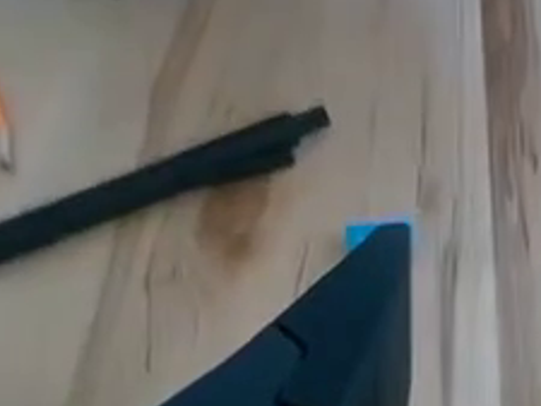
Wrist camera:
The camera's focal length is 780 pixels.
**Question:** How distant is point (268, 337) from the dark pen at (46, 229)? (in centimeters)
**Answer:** 14.7

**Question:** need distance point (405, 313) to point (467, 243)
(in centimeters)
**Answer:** 10.0

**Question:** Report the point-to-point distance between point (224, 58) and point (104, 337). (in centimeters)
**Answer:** 9.4

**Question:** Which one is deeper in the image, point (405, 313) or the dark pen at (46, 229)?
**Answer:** dark pen at (46, 229)

